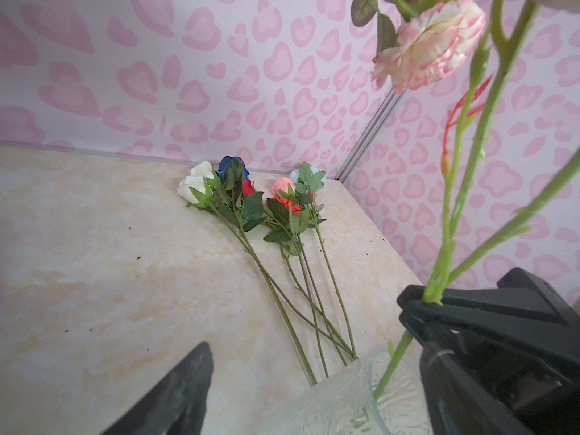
If this image were a map with north pointing up, which of the vase at pixel x=339, y=408 or the pale pink flower at pixel x=438, y=40 would lie further north?
Answer:
the pale pink flower
If the arm must approach the vase at pixel x=339, y=408 from the side without crossing over the pale pink flower at pixel x=438, y=40 in the image, should it come from the right or left?
Answer:
left
In the camera view, does sliding the pale pink flower at pixel x=438, y=40 away from the vase at pixel x=339, y=408 mean moving it right or left?
Answer:
right
